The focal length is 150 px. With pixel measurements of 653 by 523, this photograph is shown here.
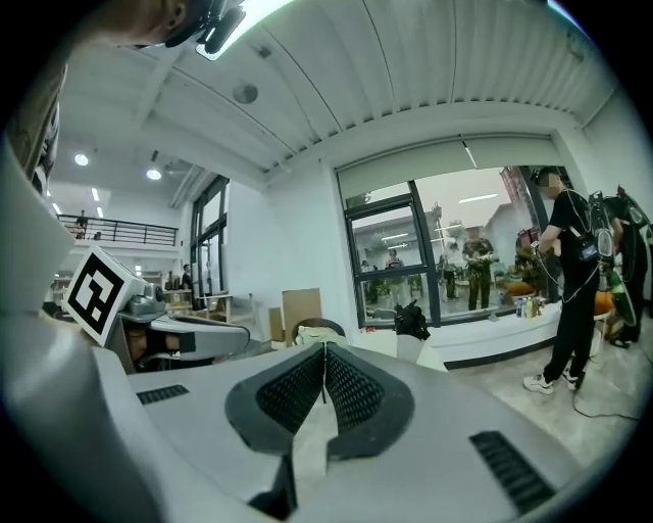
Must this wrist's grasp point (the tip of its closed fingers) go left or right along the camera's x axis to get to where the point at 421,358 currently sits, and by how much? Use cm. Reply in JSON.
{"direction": "right", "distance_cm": 85.2}

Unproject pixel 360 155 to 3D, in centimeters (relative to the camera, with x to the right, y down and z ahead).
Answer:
(46.8, -148.0, 176.2)

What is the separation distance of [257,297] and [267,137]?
93.08 inches

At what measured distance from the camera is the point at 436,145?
1360 mm

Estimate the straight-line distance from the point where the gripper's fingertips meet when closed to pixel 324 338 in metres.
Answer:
1.42

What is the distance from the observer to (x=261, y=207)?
2394mm

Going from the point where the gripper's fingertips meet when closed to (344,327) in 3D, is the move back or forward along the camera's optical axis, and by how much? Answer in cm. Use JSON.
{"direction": "forward", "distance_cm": 157.0}

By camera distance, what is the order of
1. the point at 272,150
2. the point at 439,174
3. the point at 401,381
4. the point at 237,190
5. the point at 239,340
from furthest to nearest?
the point at 237,190, the point at 272,150, the point at 439,174, the point at 239,340, the point at 401,381

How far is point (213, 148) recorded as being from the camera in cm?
145.1

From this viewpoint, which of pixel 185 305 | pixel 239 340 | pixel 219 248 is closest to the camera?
pixel 239 340

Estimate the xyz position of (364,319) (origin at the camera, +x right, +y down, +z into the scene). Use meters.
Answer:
(0.526, 0.701, 1.969)

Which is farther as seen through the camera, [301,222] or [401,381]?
[301,222]

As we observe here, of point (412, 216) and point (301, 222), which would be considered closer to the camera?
point (412, 216)

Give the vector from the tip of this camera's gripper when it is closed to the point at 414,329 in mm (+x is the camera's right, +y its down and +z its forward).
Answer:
(872, 553, 1205)

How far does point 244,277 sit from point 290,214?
1.42 meters

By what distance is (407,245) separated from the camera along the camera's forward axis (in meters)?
1.69

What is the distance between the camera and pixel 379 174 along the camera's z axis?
67.68 inches

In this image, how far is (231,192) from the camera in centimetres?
295.9

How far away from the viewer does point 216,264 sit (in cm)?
361.3

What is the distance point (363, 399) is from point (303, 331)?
152.1cm

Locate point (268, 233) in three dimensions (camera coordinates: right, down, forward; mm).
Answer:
(-882, -522, 2285)

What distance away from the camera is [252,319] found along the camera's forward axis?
6.584ft

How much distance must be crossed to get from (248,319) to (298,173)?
2.26m

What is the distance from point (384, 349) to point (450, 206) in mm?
1732

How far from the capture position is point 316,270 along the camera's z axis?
187.0 cm

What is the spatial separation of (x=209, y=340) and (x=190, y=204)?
24.361 ft
